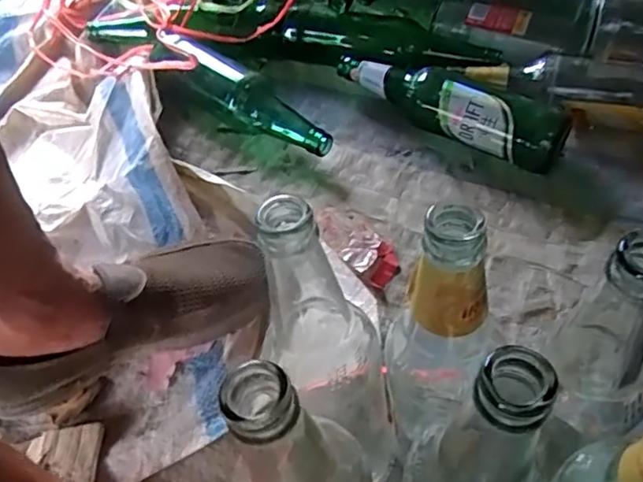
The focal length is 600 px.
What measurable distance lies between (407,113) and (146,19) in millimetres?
382

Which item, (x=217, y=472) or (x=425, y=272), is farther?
(x=217, y=472)

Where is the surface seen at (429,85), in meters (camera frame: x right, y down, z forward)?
(0.118, -0.170, 0.649)

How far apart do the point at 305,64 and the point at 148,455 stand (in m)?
0.522

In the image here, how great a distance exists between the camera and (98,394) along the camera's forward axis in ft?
1.686

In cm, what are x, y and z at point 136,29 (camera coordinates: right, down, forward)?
(-24.5, -28.1, 80.1)

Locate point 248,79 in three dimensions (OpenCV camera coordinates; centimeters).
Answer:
(-8.3, -18.5, 68.3)

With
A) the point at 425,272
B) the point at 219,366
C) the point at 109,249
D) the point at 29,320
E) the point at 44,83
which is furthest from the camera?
the point at 44,83

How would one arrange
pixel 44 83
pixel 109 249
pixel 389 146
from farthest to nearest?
pixel 44 83, pixel 389 146, pixel 109 249

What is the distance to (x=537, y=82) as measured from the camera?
665 mm

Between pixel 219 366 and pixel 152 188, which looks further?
pixel 152 188

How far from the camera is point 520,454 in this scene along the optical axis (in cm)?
25.6

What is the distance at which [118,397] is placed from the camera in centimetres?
50.7

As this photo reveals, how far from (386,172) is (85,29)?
19.36 inches

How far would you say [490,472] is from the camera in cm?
26.6

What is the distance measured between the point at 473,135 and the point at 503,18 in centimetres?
18.5

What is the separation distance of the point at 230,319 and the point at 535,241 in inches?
11.75

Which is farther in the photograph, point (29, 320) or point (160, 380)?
point (160, 380)

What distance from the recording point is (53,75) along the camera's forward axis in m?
0.805

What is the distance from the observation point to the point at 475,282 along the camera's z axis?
0.863 feet

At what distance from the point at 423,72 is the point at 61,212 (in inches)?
16.28

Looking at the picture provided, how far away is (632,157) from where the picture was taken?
0.639 m

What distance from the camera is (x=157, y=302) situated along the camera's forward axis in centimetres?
48.1
